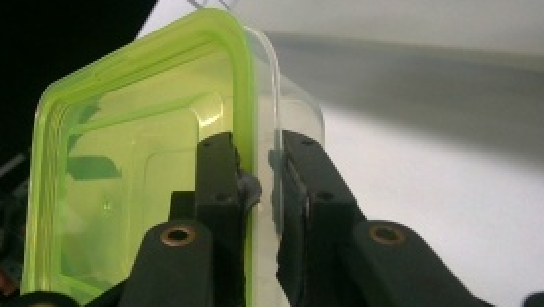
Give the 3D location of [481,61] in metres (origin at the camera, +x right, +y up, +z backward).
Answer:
(0.095, 0.042, -0.208)

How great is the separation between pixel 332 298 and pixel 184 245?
0.031 m

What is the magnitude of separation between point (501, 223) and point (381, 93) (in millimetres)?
93

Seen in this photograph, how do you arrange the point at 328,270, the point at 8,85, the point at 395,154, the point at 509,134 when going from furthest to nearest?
the point at 8,85 → the point at 395,154 → the point at 509,134 → the point at 328,270

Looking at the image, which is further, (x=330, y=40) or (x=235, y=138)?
(x=330, y=40)

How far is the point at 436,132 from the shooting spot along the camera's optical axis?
217 millimetres

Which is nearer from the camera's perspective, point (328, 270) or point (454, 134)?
point (328, 270)

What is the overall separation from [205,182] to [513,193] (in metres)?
0.150

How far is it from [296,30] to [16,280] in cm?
26.0

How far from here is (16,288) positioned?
28.2cm

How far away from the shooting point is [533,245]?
0.176 m

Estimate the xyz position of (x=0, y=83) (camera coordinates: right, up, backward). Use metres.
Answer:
(-0.675, 0.174, -0.984)

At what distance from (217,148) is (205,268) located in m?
0.043

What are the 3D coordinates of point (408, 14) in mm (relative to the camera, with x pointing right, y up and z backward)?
(72, 75, -238)

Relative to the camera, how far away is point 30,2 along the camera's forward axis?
0.967 m

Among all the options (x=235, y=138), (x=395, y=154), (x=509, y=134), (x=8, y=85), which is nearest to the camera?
(x=235, y=138)

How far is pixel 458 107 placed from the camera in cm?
21.5

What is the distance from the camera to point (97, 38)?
3.550ft

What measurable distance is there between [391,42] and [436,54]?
0.085 feet

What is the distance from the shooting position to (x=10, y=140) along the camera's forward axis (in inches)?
40.85

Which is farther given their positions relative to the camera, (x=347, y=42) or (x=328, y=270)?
(x=347, y=42)

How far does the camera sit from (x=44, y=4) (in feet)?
3.236

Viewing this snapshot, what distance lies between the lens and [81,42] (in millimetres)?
1064
